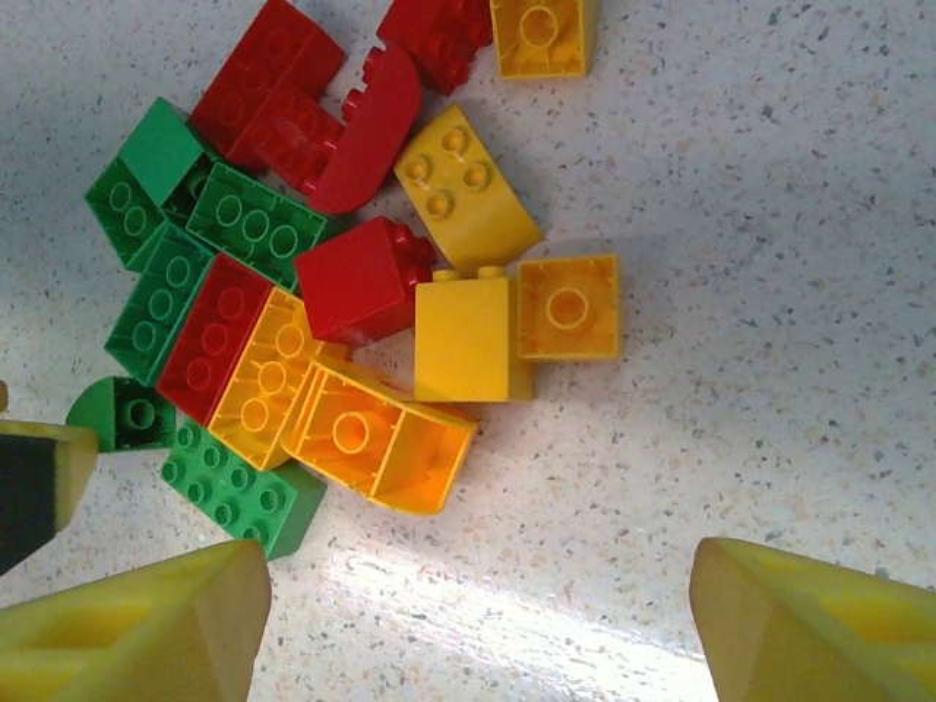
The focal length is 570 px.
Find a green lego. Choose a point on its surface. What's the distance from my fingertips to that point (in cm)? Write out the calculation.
Where the fingertips would meet: pixel (478, 569), depth ≈ 9.3 cm
Green lego: pixel (242, 215), depth ≈ 22.8 cm
Forward = object depth − fingertip depth = 22.8 − 9.3 = 13.5 cm
Right of the fingertips ≈ -9.3 cm
Down from the fingertips ≈ -9.1 cm
Total distance = √(forward² + right² + down²) = √(13.5² + (-9.3)² + (-9.1)²) = 18.7 cm
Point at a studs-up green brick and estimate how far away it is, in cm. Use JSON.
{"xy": [268, 508], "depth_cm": 21.2}
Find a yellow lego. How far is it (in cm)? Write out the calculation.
Position in the image: (465, 204)
Edges: (420, 133), (506, 264)
Size in pixels = √((506 − 420)² + (264 − 133)²) = 157 px
True size ≈ 5.6 cm
Depth = focal length × true size ÷ size in pixels = 570 × 5.6 ÷ 157 = 20.3 cm
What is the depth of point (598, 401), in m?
0.19
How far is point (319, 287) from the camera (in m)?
0.20
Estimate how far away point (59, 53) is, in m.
0.31
